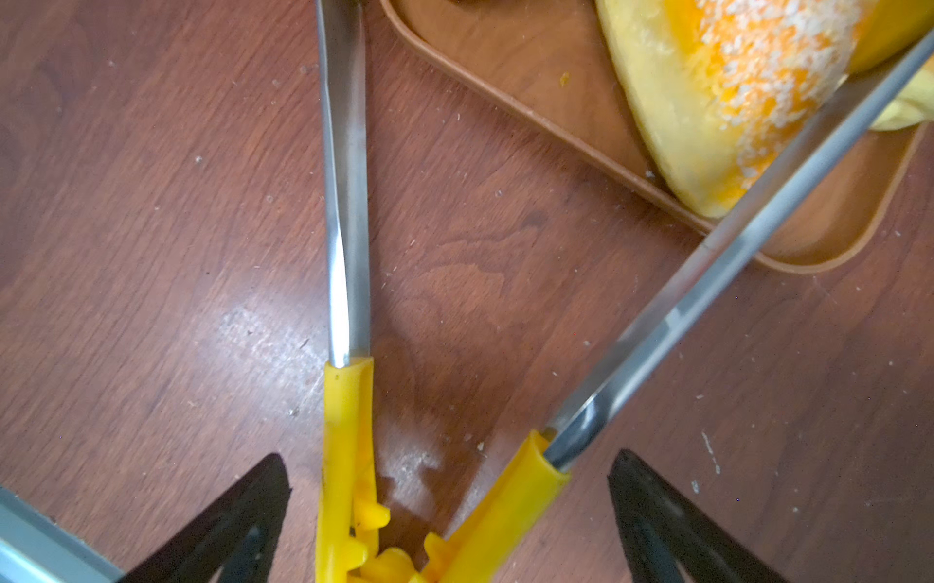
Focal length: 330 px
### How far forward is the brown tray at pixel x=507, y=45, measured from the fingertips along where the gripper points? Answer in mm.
102

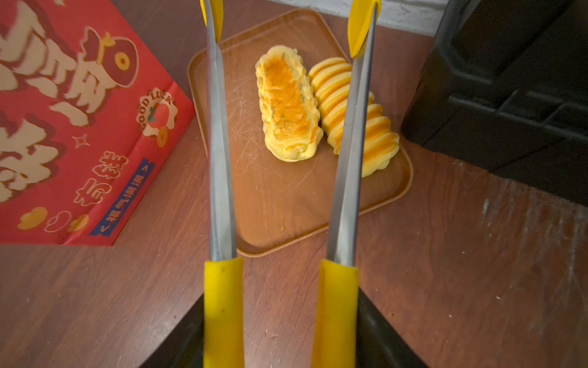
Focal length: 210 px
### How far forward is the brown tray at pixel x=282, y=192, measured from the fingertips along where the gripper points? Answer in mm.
155

